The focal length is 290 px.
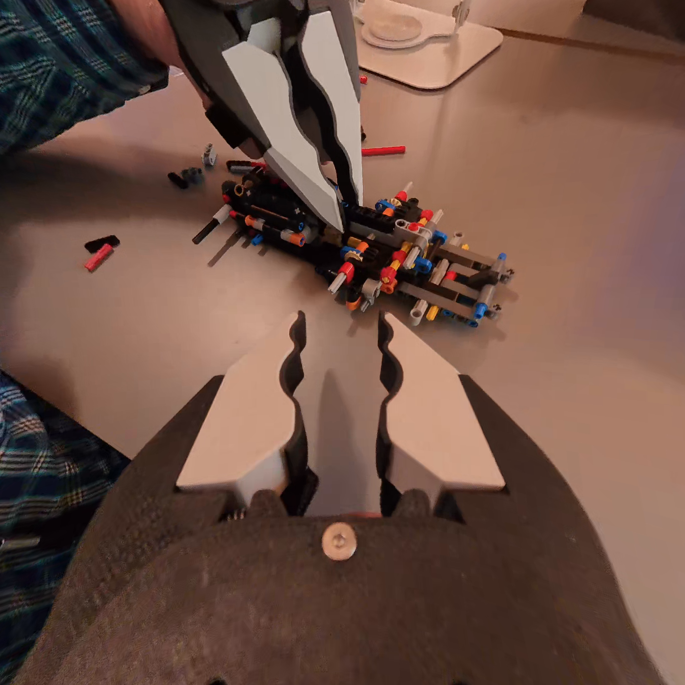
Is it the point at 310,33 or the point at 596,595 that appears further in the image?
the point at 310,33

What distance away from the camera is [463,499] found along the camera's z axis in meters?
0.060

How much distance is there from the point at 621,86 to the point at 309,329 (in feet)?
1.374

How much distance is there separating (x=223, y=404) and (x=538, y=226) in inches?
9.95

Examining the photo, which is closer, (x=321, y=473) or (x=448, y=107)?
(x=321, y=473)

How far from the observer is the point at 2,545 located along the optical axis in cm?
12.6

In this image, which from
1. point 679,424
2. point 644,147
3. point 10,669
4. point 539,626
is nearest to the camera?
point 539,626

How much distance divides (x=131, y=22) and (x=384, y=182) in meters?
0.186

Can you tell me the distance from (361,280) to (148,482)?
0.148 meters

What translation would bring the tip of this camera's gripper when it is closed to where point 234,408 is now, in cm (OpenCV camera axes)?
(-3.1, 3.3, -7.2)

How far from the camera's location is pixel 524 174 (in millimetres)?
246

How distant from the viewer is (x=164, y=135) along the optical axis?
0.288 m

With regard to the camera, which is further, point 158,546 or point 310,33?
point 310,33

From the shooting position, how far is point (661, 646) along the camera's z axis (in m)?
0.117

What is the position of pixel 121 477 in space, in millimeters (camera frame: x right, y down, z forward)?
(-48, 29, 63)

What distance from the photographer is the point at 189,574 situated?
0.045 m

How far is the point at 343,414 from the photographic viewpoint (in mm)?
163

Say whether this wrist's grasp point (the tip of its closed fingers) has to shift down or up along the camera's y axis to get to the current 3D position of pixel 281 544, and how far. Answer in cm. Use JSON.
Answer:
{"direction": "down", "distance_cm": 4.9}

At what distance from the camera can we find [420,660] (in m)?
0.038

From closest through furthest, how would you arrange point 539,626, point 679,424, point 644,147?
point 539,626 → point 679,424 → point 644,147

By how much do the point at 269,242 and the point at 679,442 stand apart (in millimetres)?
273

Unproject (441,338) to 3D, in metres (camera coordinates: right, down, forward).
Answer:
(0.062, -0.003, 0.182)

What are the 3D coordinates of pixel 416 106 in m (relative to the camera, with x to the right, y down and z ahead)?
(0.076, -0.242, 0.296)

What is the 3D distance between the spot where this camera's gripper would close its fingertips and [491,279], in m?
0.095

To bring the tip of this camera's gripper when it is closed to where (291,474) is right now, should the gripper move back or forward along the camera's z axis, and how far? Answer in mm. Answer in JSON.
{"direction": "back", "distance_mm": 79}

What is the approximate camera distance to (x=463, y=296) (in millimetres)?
184

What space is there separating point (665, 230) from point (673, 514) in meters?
0.199
